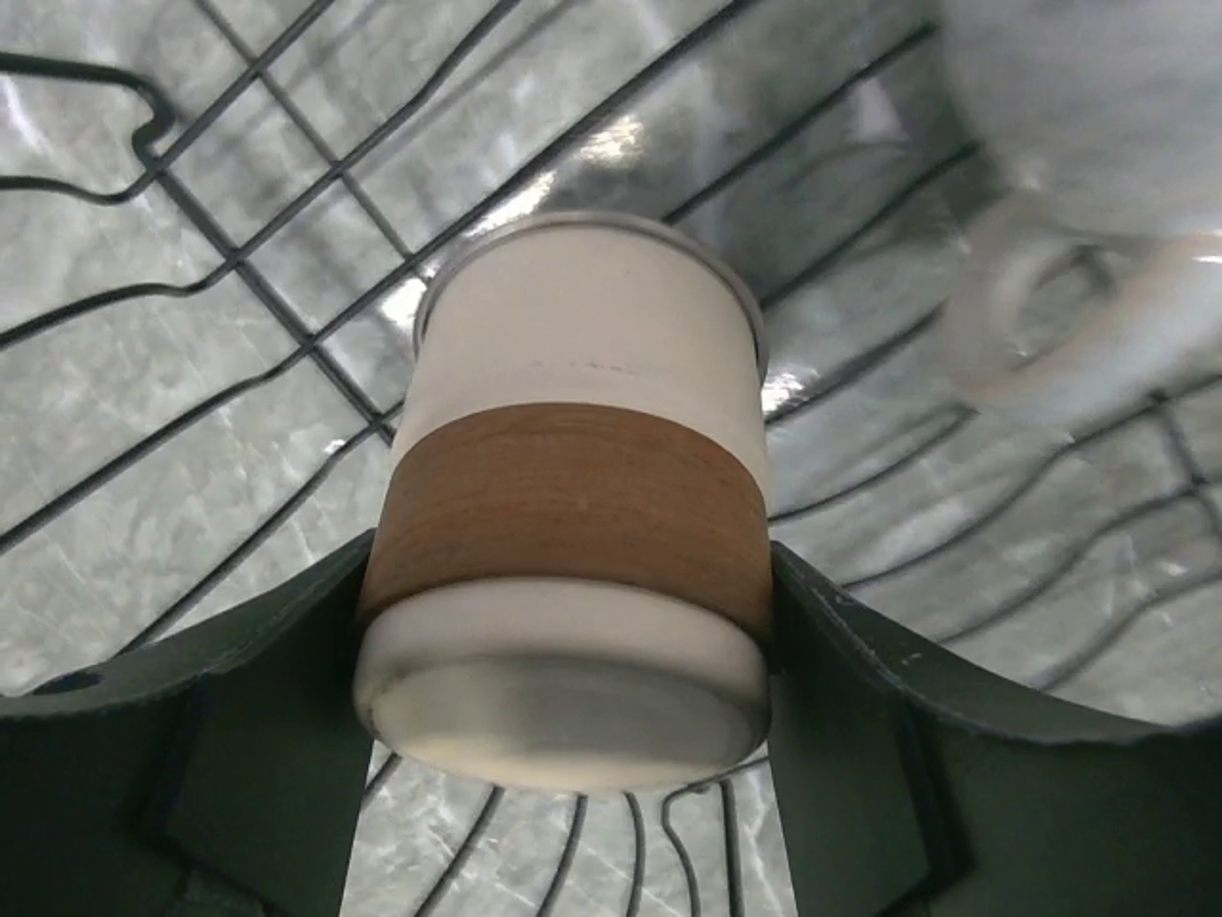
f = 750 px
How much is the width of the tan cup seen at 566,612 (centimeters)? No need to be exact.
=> 6 cm.
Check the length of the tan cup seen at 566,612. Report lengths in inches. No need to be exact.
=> 4 in.
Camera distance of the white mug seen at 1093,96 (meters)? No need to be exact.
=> 0.09 m.
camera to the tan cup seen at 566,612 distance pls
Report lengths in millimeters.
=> 93 mm.
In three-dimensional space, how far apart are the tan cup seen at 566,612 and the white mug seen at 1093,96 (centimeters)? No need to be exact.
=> 9 cm.
